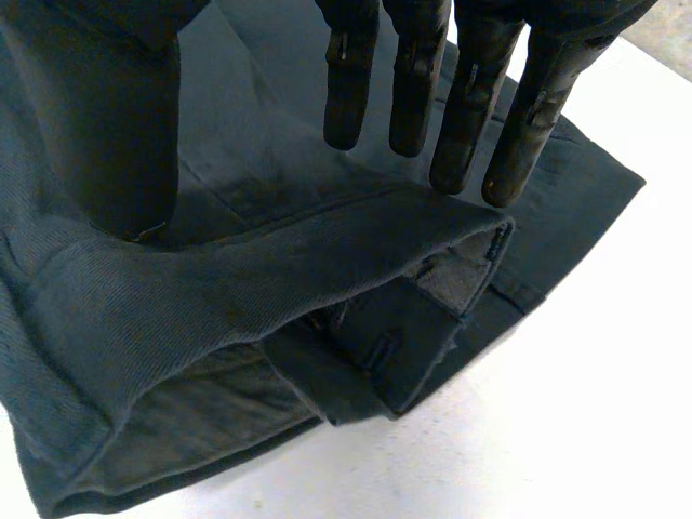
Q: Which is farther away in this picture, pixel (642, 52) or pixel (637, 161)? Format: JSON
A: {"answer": "pixel (642, 52)"}
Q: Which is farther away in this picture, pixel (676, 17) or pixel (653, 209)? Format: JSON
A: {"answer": "pixel (676, 17)"}
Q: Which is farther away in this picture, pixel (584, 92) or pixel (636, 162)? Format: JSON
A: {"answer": "pixel (584, 92)"}
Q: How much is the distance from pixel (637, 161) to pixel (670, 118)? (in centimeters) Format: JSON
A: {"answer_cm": 12.9}
